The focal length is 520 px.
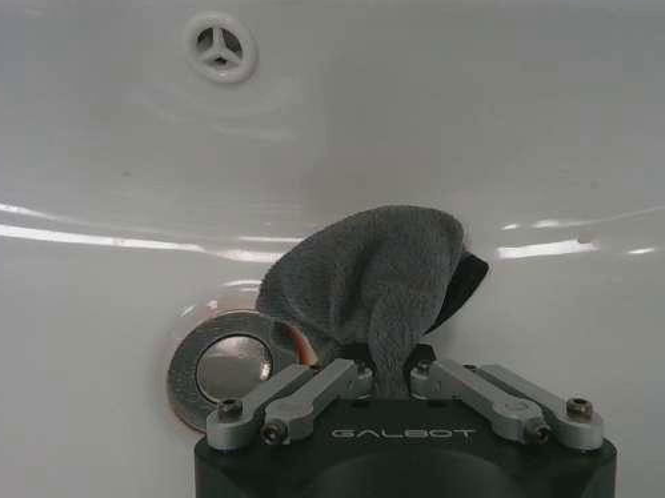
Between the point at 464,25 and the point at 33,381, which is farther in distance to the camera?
the point at 33,381

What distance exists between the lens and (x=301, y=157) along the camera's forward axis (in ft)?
0.815

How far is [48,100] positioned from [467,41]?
0.634ft

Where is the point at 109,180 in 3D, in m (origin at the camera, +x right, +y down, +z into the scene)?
(-0.116, -0.036, 0.277)

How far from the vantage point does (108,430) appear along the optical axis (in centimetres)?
25.1

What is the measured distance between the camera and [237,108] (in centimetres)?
23.4

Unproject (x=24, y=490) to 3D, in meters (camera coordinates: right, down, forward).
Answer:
(-0.138, 0.108, 0.242)

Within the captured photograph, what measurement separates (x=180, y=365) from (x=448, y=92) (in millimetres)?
169

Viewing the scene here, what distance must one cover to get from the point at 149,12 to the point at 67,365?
175 millimetres

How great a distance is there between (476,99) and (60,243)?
9.13 inches

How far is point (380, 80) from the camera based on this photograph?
220 millimetres

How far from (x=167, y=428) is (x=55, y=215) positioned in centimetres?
13.7

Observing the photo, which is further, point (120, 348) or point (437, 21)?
point (120, 348)

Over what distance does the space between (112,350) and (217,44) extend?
159mm

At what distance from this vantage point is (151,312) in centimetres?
27.2

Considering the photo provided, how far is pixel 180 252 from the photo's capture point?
0.279 meters

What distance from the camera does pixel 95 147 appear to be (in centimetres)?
26.6

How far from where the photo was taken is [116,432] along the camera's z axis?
9.82 inches

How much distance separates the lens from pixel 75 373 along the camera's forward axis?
0.266 metres

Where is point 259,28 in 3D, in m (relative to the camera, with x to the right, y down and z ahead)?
(-0.029, -0.089, 0.208)
